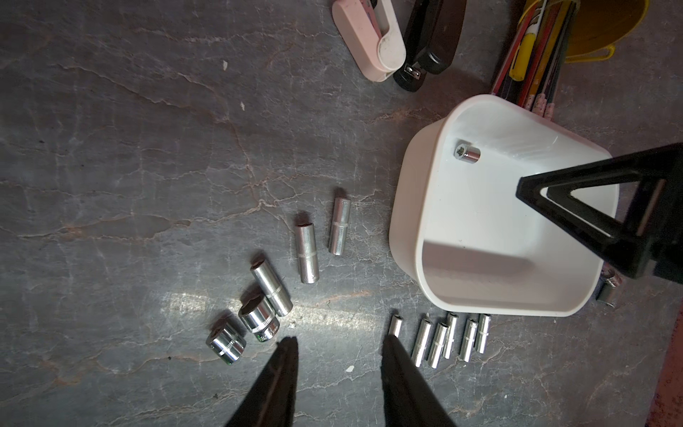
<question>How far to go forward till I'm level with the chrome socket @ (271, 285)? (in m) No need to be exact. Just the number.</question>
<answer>0.09</answer>
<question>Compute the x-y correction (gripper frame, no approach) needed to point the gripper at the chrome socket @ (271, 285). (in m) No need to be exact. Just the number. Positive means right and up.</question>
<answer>-0.06, -0.05</answer>
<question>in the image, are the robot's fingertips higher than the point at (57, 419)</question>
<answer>yes</answer>
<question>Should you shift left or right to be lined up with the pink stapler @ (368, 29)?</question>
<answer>right</answer>
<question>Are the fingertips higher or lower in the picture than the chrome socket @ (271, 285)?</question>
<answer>lower</answer>
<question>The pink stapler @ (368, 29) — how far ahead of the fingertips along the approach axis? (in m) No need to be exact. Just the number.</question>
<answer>0.17</answer>
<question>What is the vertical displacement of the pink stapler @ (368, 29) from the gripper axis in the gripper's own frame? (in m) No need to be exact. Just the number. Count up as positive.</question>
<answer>+0.12</answer>
